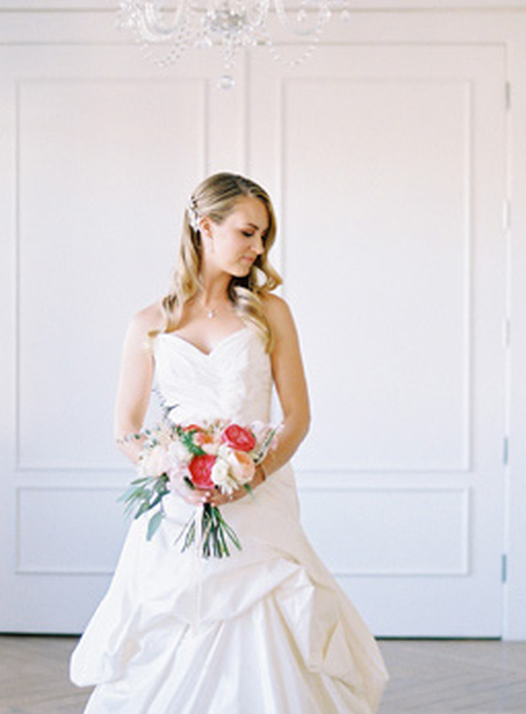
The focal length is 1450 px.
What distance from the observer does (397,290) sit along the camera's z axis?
616 cm

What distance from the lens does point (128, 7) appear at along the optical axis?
4.03m

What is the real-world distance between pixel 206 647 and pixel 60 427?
2.78 meters

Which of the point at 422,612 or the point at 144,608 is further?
the point at 422,612

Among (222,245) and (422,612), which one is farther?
(422,612)

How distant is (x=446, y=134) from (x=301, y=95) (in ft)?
2.10

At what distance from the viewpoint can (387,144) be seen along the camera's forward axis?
614 cm

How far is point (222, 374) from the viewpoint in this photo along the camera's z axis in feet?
12.1

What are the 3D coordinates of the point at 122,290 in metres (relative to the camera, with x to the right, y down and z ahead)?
(-0.60, -0.28, 6.15)

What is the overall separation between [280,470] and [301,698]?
60 cm

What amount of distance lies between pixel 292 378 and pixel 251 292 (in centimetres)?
25

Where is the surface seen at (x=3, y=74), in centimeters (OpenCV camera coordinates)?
(-111, -120, 611)

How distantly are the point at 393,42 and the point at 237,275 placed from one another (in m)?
2.66

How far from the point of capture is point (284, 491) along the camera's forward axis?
375cm

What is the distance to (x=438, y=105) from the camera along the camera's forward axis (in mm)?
6136

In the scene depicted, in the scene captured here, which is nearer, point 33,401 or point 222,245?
point 222,245

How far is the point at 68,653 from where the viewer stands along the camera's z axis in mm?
5973

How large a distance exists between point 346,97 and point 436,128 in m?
0.41

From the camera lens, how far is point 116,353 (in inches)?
242

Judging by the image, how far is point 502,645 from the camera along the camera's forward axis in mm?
6183

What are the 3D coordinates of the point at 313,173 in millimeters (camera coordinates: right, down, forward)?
(213, -780, 6130)
